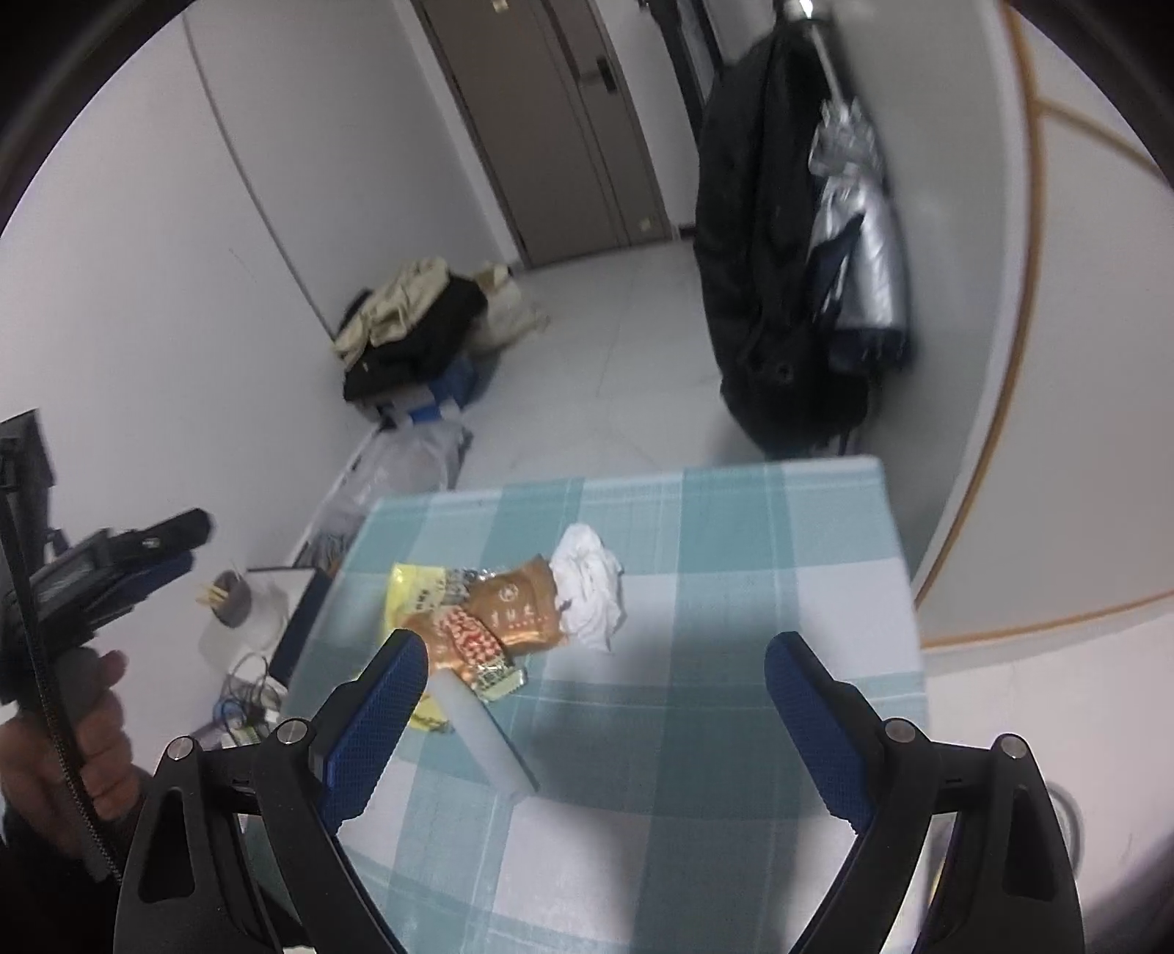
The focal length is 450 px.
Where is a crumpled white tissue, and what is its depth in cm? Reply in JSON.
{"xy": [588, 588], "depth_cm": 26.9}
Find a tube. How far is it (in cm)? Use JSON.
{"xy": [489, 742], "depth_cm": 21.7}
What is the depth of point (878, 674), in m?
0.18
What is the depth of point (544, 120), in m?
1.60
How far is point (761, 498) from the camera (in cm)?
27.8
